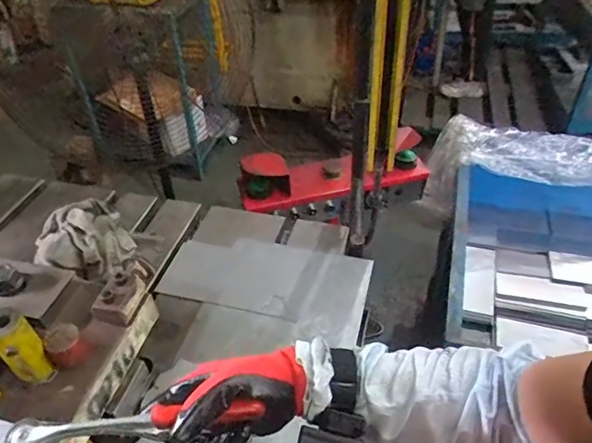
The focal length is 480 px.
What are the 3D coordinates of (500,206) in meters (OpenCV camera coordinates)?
(0.794, -0.058, 1.842)

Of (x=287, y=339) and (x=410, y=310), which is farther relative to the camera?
(x=410, y=310)

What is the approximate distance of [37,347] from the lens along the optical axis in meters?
0.543

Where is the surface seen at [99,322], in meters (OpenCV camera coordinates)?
(-0.256, 0.131, 0.622)

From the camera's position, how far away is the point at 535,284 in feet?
5.180

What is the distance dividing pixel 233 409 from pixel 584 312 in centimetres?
145.9

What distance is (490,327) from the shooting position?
153.3cm

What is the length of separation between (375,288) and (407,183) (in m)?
0.772

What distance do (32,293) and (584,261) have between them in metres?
1.685

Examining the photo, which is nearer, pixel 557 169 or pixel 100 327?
pixel 100 327

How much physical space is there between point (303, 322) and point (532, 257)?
1219 mm

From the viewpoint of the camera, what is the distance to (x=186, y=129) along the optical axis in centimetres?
258.8

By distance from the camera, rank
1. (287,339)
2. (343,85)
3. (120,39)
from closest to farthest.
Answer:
(287,339) → (120,39) → (343,85)

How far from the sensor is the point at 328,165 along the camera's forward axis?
1399mm

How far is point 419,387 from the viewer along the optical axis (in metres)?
0.412

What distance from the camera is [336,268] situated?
0.836 metres

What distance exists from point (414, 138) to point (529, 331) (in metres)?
0.716

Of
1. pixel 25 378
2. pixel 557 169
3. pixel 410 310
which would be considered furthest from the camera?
pixel 410 310

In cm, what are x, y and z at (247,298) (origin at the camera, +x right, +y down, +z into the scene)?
(-8.0, 12.8, 79.2)

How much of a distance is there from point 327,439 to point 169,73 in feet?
7.660

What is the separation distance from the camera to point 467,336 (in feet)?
4.905

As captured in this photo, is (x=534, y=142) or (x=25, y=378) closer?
(x=25, y=378)

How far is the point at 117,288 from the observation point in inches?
24.02
